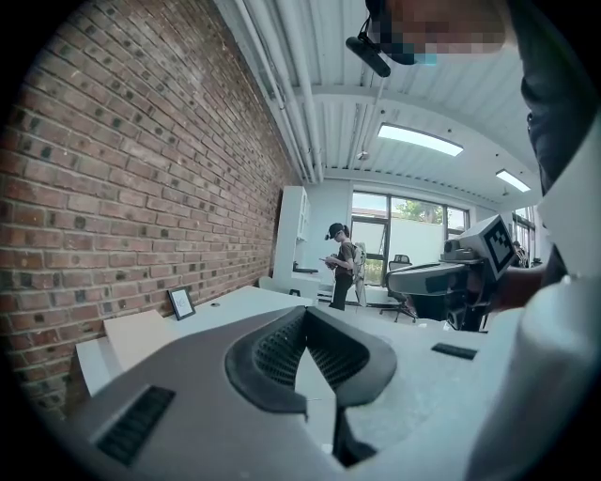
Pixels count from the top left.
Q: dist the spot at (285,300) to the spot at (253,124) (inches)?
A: 57.7 inches
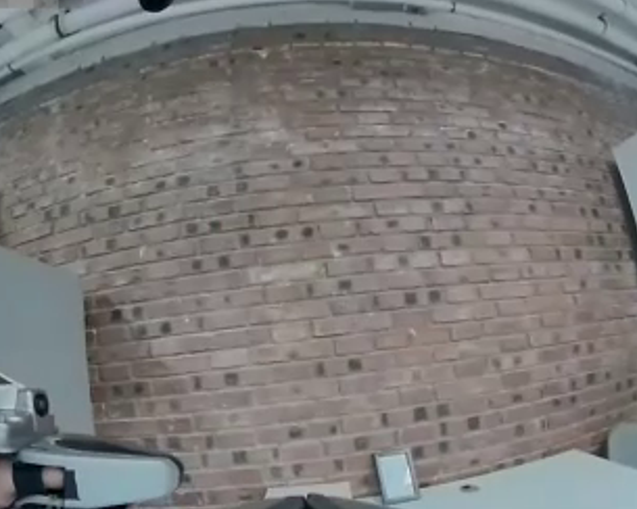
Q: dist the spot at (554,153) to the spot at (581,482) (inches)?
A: 48.4 inches
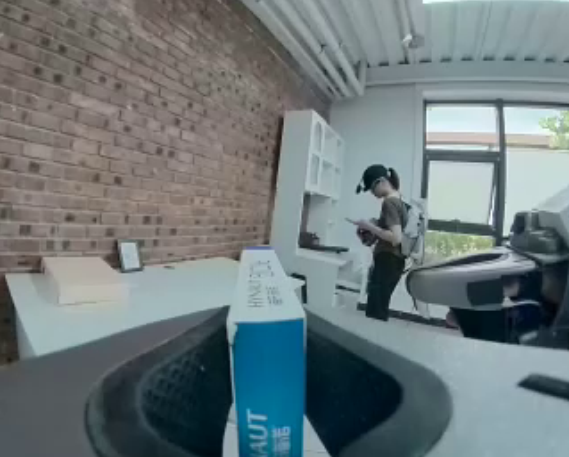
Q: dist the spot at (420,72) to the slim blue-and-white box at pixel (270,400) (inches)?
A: 139.4 inches
